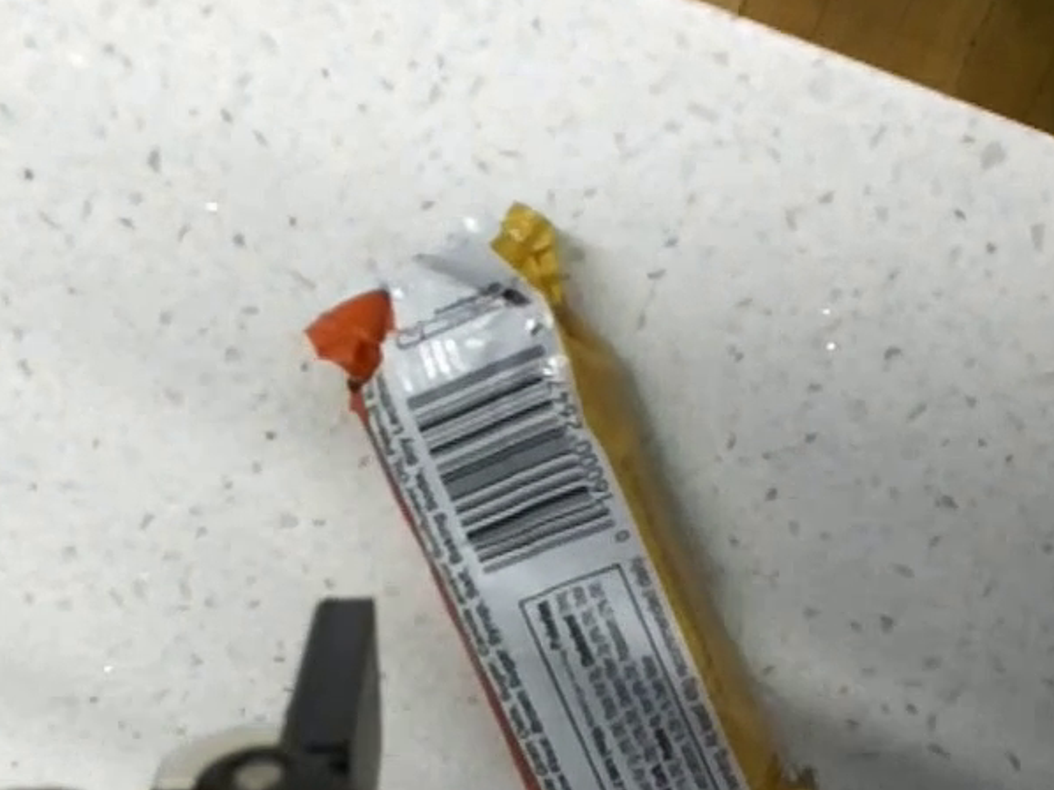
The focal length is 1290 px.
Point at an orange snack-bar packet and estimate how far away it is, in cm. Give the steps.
Position in the image: (482, 374)
Opposite edges: (452, 607), (665, 506)
Size in pixels = √((665 - 452)² + (607 - 506)²) = 236 px
Physical size ≈ 3.9 cm
Distance = focal length × physical size / size in pixels = 1290 × 3.9 / 236 = 21.3 cm
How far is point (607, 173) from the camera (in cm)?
21.4
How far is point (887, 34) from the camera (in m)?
1.029
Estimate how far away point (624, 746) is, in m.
0.217
